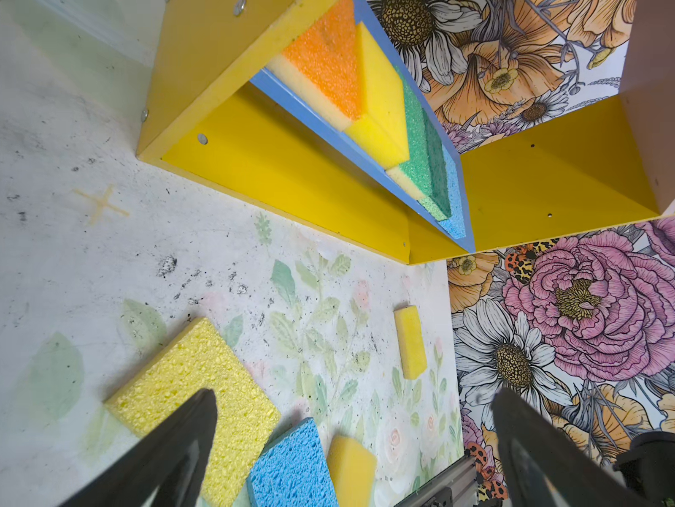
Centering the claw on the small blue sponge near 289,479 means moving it 6.2 cm to the left and 22.1 cm down.
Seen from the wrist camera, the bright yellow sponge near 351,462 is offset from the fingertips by 0.4 cm to the left.
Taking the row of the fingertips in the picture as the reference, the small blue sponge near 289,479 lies below it.
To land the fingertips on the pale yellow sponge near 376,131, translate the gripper 1.8 cm to the right, 6.2 cm up and 16.8 cm forward.
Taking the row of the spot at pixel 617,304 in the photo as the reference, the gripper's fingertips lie below it.
